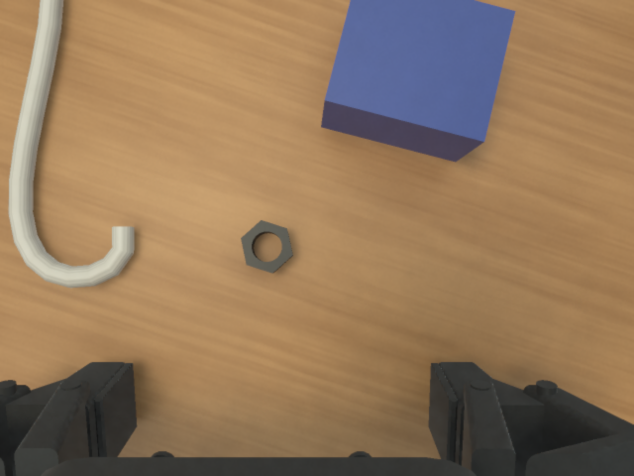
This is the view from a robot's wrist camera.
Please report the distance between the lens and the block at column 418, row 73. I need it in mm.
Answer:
132 mm
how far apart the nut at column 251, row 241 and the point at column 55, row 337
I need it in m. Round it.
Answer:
0.06 m
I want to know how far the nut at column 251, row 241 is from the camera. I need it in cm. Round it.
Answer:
15 cm
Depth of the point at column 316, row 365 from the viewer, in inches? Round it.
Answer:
6 in
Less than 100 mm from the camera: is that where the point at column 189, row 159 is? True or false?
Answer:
false
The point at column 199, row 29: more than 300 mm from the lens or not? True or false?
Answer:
false
